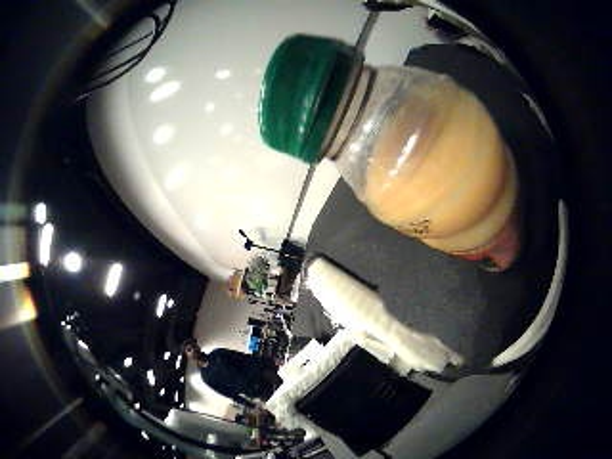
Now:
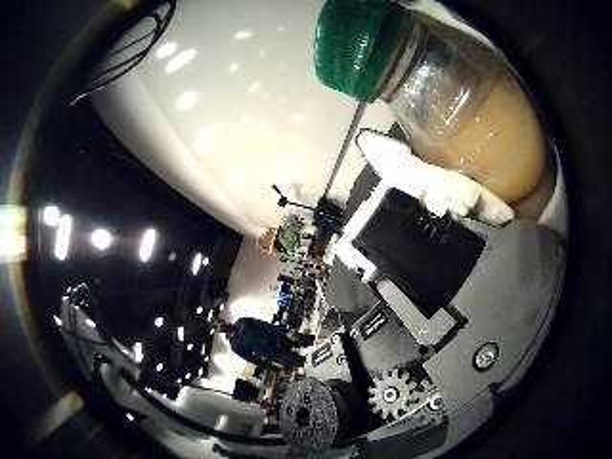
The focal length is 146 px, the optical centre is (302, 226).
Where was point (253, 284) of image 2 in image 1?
[220, 329]
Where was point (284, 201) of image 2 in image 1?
[250, 245]
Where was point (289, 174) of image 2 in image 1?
[255, 219]
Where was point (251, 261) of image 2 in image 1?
[217, 305]
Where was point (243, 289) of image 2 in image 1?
[211, 335]
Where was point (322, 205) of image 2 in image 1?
[286, 247]
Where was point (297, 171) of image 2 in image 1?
[262, 214]
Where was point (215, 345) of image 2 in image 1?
[188, 391]
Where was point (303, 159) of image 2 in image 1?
[266, 207]
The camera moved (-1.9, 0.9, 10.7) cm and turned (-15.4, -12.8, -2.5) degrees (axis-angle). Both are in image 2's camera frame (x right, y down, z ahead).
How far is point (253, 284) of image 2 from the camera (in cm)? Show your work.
Match in image 1: (220, 329)
Lens distortion: too large to triangulate
Depth ≈ 587.0 cm
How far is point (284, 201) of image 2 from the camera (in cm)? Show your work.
Match in image 1: (250, 245)
Lens distortion: small
Corrected for the turn = (250, 245) rotated by (15.4, 12.8, 2.5) degrees = (285, 204)
Parallax in y = 204 - 201 = 3 px, too small to triangulate
Depth ≈ 126.8 cm
